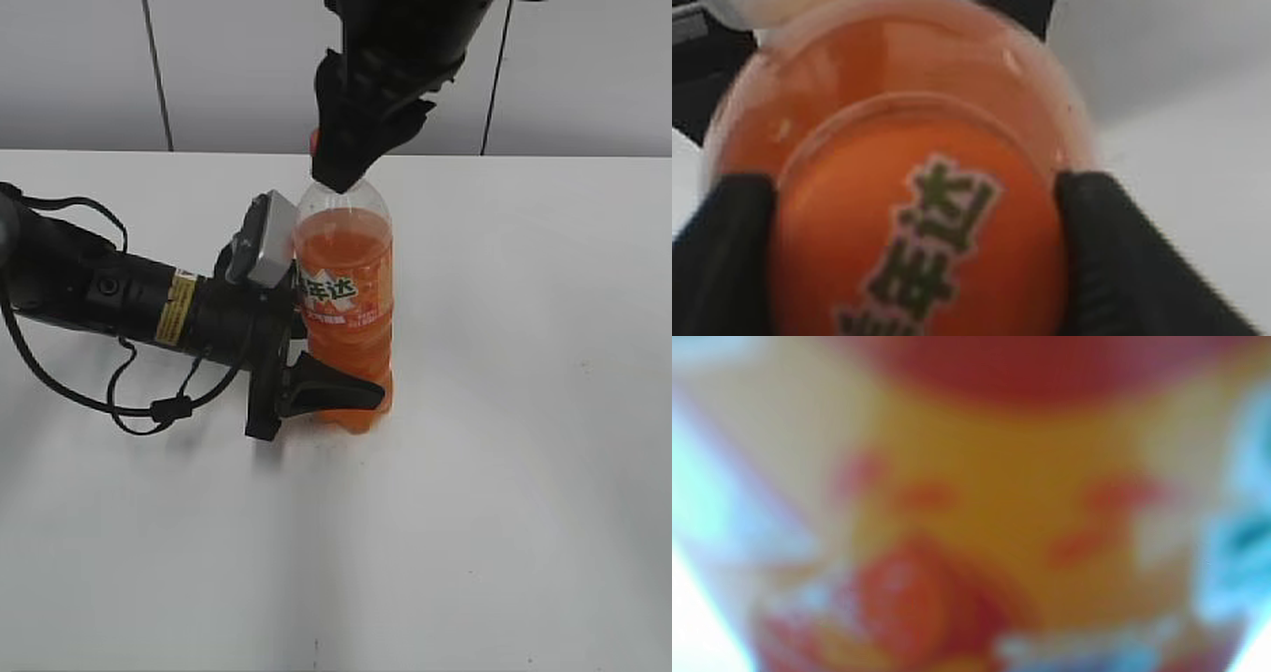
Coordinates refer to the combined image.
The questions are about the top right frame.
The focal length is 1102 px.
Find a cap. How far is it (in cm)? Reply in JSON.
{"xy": [920, 291], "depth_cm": 10.4}
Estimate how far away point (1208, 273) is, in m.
0.349
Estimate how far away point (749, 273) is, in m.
0.098
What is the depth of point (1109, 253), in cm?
9.8
